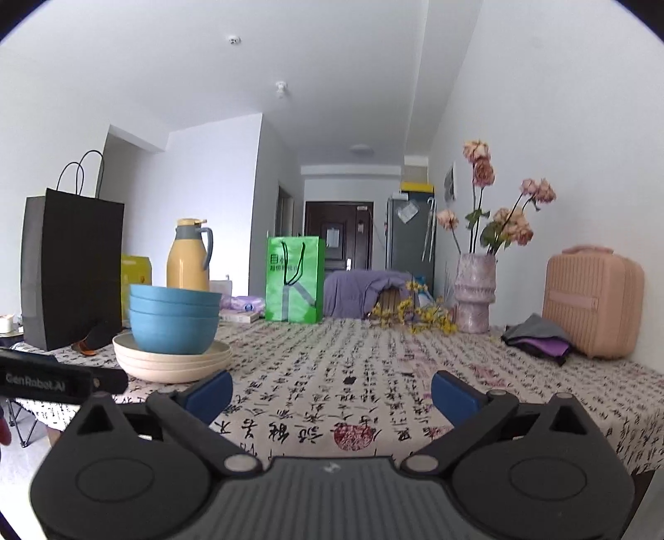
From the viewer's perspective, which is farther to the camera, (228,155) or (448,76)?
(228,155)

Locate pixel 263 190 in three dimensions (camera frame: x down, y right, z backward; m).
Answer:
(-1.282, -0.824, -3.415)

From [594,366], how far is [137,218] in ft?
14.466

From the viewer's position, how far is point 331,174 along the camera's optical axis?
4.899 metres

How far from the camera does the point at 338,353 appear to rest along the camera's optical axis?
611 millimetres

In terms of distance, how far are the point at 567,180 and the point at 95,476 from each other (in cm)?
118.1

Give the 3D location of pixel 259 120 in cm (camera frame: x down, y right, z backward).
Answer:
(-206.5, -85.6, -306.0)

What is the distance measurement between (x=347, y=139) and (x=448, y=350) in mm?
3863

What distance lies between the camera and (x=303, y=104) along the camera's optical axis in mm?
2873

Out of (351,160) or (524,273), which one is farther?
(351,160)

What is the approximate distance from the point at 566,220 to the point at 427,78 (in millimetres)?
2057

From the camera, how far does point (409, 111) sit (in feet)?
9.341

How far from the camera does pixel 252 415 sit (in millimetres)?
321

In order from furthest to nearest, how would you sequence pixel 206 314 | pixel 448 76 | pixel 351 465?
pixel 448 76 > pixel 206 314 > pixel 351 465

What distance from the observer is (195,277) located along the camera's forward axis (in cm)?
85.3

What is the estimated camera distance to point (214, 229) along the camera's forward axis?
10.533 feet

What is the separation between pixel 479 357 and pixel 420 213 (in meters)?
3.063

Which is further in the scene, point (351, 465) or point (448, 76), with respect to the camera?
point (448, 76)

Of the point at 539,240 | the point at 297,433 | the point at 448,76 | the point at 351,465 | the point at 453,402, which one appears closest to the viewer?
the point at 351,465

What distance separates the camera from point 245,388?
1.310 ft

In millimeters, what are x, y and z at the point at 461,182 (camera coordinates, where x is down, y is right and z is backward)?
(-937, 1027, -2201)

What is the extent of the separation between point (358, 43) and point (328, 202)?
3.467 metres

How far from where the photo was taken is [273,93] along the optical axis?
103.59 inches
